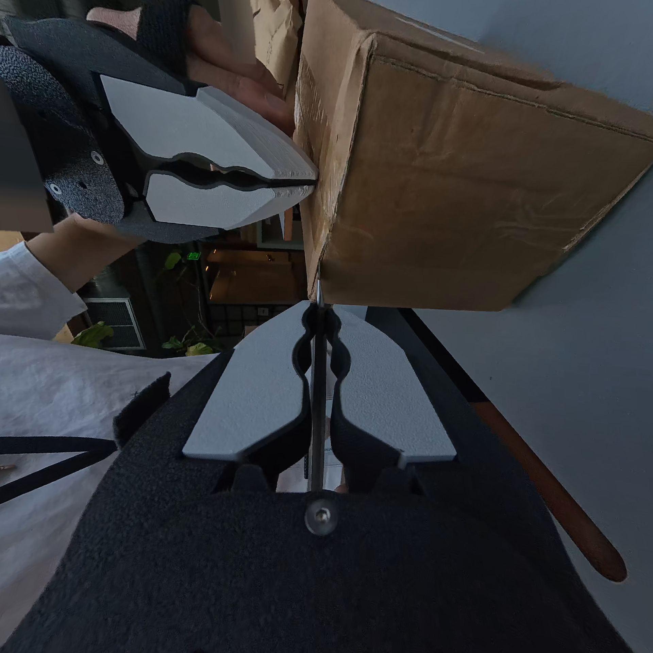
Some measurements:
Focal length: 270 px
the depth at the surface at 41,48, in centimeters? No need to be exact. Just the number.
11
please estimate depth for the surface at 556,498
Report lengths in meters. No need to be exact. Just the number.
0.16
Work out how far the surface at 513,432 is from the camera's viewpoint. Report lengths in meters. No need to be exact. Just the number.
0.19
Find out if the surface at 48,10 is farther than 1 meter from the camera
Yes
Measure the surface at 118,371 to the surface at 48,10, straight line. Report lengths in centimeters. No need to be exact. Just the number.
368
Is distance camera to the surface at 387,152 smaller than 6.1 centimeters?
No
